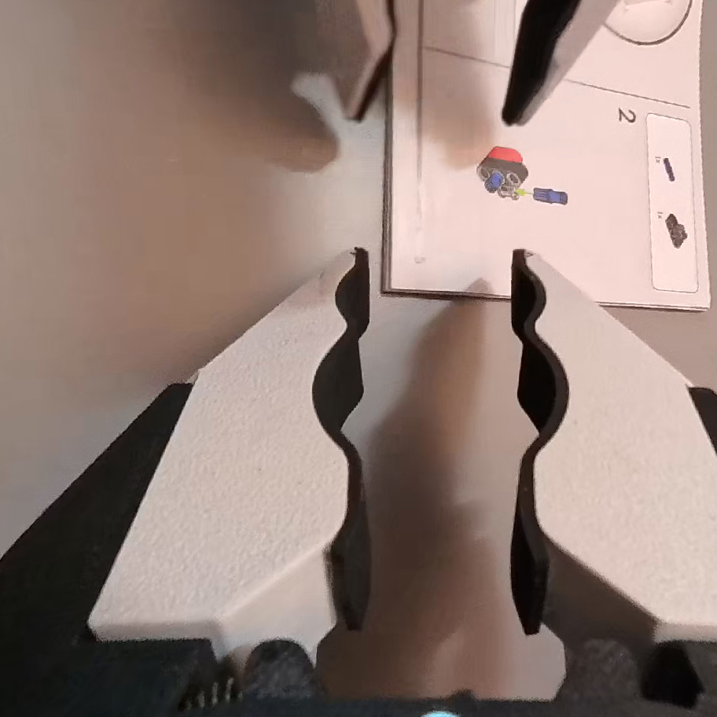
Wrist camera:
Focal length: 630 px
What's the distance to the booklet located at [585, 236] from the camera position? 6.8 inches.
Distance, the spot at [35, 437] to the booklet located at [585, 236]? 5.6 inches.
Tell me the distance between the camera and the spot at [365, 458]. 6.1 inches.
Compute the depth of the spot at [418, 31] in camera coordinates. 6.4 inches.
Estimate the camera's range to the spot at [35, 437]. 5.5 inches.
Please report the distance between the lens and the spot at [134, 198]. 5.7 inches.
